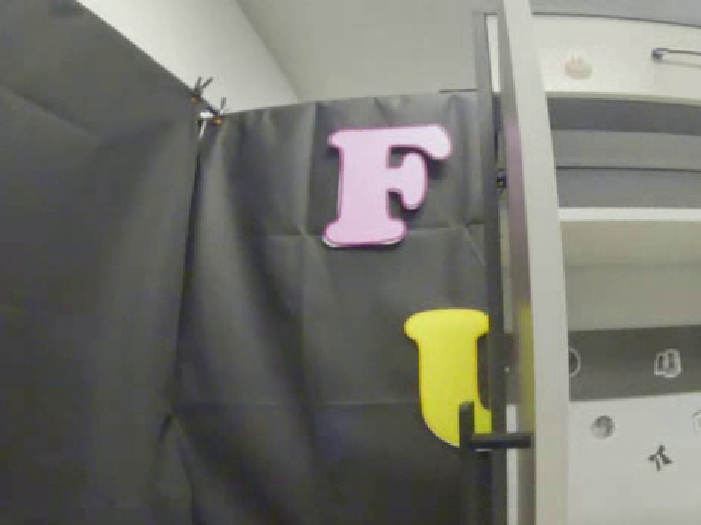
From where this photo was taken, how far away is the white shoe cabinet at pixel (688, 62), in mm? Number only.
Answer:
375
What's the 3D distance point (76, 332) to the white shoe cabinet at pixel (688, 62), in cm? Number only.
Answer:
101.7
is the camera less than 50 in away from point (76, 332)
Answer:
Yes
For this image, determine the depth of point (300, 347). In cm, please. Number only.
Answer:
93.3
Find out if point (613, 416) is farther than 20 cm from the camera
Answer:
Yes
